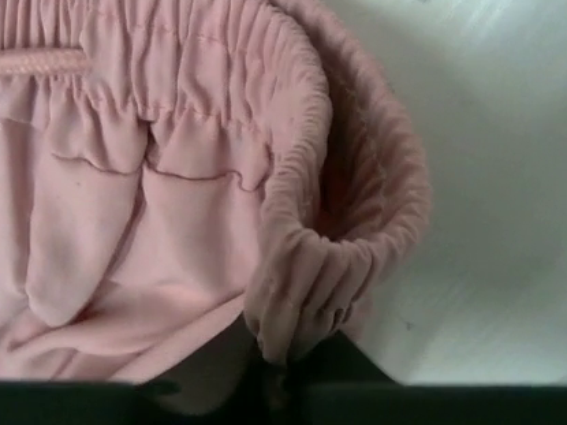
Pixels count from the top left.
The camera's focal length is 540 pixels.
1. Tell me the distance from the viewpoint to the point at (211, 193). Measure in meters. Leave out the unit.
0.140
2. What is the distance between the camera and the point at (212, 340)? Measure in meters. Leave out the unit.
0.099
3. Distance of the point at (157, 93) relative to the point at (212, 340)? Measure in meters. Leave out the unit.
0.063
4. So how far away from us is the point at (417, 222) in this picture? Measure in meters. Leave out the unit.
0.104
5. Is the point at (533, 216) out past 0.054 m from the camera?
Yes.
